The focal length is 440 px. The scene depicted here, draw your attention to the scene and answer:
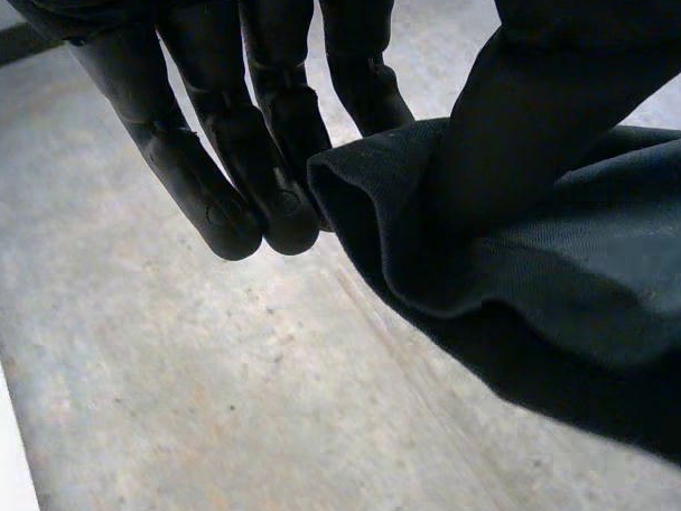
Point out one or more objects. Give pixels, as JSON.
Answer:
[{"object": "garment", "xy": [562, 278]}]

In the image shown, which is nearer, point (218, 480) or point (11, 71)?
point (218, 480)

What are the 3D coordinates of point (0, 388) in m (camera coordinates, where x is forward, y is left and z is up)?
(0.710, 0.556, -0.217)

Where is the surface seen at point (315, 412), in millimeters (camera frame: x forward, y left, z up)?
(687, 40, -247)

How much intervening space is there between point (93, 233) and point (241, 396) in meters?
0.45

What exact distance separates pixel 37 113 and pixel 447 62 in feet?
3.16

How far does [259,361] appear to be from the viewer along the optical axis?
0.73 m

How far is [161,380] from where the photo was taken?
2.364 ft

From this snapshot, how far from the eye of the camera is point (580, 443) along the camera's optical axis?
25.83 inches

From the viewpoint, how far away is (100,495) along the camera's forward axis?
642mm

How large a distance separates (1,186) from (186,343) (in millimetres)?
569

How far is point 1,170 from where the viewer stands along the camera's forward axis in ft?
3.08

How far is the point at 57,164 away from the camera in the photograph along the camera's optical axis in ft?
3.10

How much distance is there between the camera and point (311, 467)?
2.134 ft

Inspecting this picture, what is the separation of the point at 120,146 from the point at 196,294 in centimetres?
41.8

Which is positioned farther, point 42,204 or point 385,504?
point 42,204

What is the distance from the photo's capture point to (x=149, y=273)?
81.4 cm
